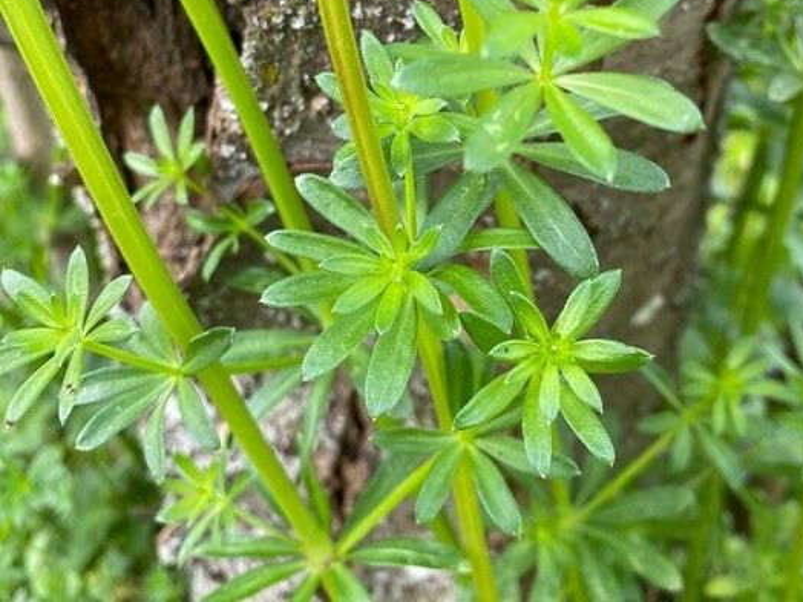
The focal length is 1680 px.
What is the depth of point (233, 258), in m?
0.407
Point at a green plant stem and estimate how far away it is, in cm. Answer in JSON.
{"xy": [353, 72], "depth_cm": 28.3}
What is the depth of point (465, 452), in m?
0.346
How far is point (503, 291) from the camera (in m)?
0.317
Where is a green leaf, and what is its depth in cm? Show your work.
Pixel: (624, 175)
Edge pixels: (517, 149), (668, 181)
Size in the image = sqrt((668 - 517)**2 + (181 - 149)**2) = 154 px
True size ~ 2.8 cm
Distance = focal length * true size / size in the image = 1680 * 2.8 / 154 = 30.5 cm
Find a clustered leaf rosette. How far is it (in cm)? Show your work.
Pixel: (553, 54)
Edge pixels: (397, 72), (655, 35)
Size in the image = sqrt((655 - 397)**2 + (72 - 35)**2) = 261 px
True size ~ 4.2 cm
Distance = focal length * true size / size in the image = 1680 * 4.2 / 261 = 27.0 cm
